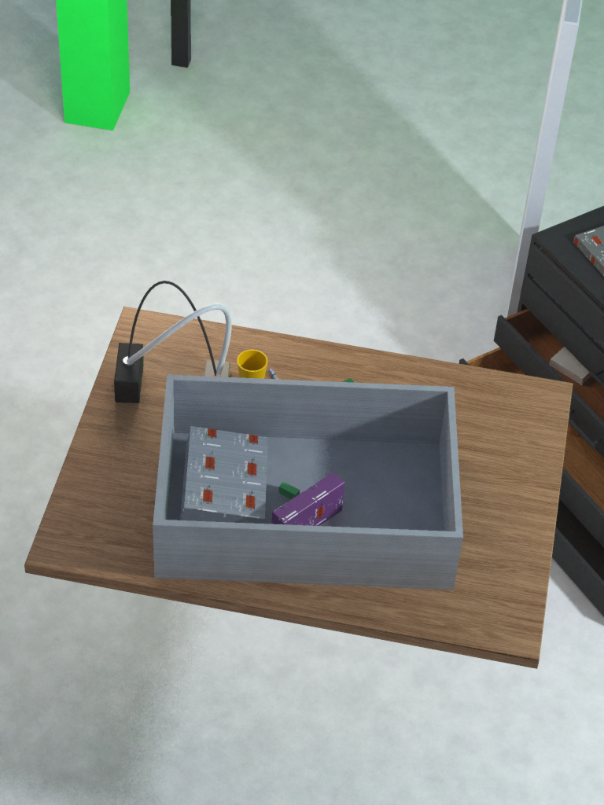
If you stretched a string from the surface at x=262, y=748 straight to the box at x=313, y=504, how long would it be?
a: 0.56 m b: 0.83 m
b
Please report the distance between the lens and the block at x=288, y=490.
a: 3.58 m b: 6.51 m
a
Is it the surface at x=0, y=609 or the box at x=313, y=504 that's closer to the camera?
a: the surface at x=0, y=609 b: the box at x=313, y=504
b
